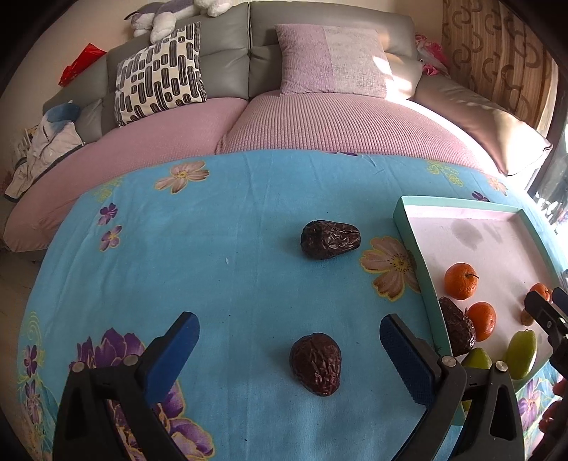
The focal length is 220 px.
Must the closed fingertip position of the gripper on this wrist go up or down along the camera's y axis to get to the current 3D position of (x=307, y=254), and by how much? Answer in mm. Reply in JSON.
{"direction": "up", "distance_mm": 31}

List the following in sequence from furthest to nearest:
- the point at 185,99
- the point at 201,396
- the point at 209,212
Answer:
the point at 185,99 > the point at 209,212 > the point at 201,396

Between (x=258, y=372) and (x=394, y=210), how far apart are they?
0.694ft

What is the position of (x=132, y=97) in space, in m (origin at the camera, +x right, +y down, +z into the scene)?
(-0.554, -0.546, 0.482)

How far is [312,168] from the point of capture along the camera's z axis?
283mm

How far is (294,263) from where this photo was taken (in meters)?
0.20

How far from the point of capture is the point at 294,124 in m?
0.39

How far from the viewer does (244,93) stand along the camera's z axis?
2.288ft

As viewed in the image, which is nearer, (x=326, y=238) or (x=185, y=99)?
(x=326, y=238)

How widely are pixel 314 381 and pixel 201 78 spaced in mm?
941

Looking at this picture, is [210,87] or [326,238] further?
[210,87]

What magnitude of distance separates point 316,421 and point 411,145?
467mm

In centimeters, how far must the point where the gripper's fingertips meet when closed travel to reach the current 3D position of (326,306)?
5.5

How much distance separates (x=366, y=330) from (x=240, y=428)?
124 mm

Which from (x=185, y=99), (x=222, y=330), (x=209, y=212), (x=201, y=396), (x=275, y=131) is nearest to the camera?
(x=201, y=396)

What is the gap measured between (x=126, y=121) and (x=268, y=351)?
890 millimetres

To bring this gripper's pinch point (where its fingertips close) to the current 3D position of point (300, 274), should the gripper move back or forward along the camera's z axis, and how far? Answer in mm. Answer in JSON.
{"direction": "forward", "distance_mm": 62}

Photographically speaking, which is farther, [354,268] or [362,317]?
[354,268]

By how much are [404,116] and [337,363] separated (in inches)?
23.01

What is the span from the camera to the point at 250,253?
20.7 cm

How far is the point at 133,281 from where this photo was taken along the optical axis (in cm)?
18.6

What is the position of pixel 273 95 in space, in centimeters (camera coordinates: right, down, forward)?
(-4.7, -50.5, 58.1)

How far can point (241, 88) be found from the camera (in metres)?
0.68

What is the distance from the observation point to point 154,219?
23.7cm

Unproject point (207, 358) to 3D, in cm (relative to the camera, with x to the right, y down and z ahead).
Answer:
(-6.2, 8.4, 14.6)

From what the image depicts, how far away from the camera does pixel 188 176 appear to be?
0.944 feet

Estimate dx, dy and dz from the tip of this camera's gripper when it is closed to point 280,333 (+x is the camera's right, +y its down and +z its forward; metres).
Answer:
(-0.005, 0.030, 0.030)
